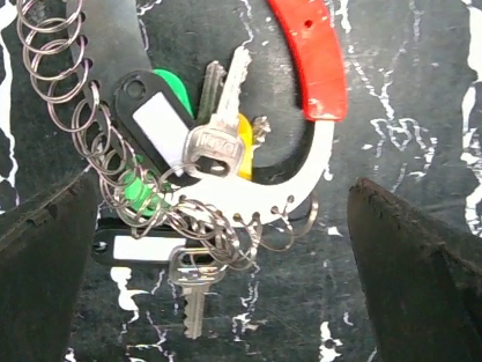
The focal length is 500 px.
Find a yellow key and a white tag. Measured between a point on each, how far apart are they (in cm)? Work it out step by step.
Yellow key: pixel (245, 130), depth ~ 20.0 cm
White tag: pixel (149, 249), depth ~ 21.3 cm
Offset across the image ~ 6.5 cm
Depth offset = 21.3 - 20.0 = 1.3 cm
Distance = sqrt(offset across the image**2 + depth offset**2) = sqrt(6.5**2 + 1.3**2) = 6.6 cm
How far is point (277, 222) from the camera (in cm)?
21.8
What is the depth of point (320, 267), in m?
0.24
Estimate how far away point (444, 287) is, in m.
0.08
